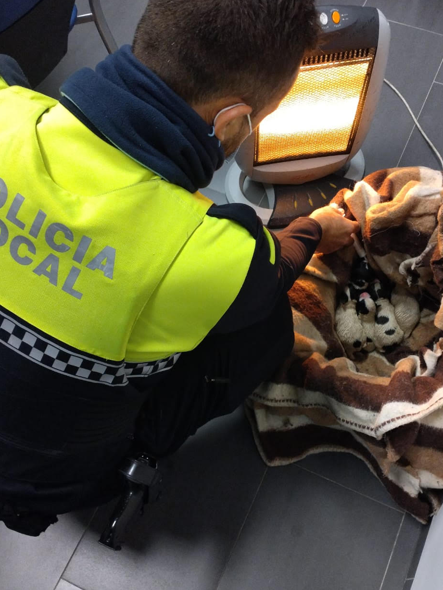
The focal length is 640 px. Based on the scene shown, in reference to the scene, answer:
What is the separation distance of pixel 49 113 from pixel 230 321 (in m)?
0.37

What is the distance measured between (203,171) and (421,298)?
31.3 inches

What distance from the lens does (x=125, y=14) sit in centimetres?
215

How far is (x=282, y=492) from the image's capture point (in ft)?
4.60

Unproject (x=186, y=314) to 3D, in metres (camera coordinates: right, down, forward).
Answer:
(-0.05, 0.03, 0.85)

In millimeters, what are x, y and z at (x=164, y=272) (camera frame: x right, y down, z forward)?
(-71, -28, 792)

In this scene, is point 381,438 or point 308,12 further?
point 381,438

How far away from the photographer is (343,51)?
49.4 inches

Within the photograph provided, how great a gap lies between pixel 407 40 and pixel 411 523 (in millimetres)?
1486

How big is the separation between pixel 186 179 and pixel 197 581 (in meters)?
0.89

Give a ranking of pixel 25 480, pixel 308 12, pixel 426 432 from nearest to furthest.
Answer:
pixel 308 12 < pixel 25 480 < pixel 426 432

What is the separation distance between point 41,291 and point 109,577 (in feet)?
2.64

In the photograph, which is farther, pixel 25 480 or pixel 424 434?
pixel 424 434

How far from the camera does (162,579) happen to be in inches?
52.5

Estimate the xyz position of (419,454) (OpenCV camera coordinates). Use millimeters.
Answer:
(402, 324, 1276)

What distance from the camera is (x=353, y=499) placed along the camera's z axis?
1385 mm

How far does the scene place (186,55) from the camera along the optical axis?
0.80 m

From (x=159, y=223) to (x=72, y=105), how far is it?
19 centimetres

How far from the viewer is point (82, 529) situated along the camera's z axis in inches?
54.6

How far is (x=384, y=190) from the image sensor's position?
145 cm

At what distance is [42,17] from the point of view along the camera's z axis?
1.39 metres

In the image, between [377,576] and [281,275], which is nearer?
[281,275]

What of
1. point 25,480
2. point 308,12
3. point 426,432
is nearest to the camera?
point 308,12
